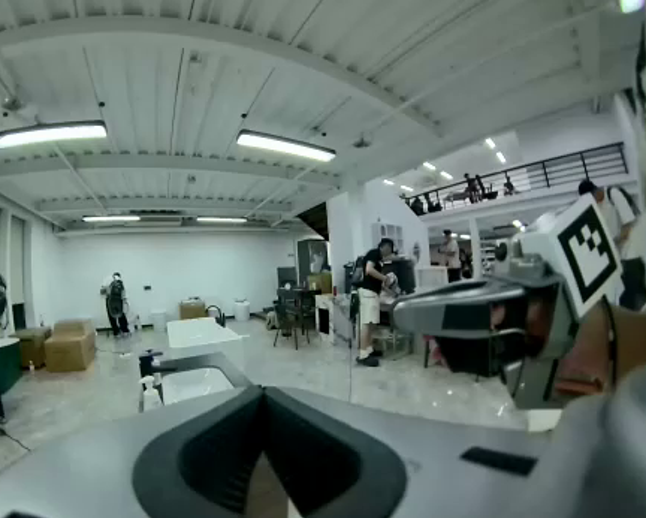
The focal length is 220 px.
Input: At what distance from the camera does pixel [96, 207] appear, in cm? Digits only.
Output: 296
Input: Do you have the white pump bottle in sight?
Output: yes
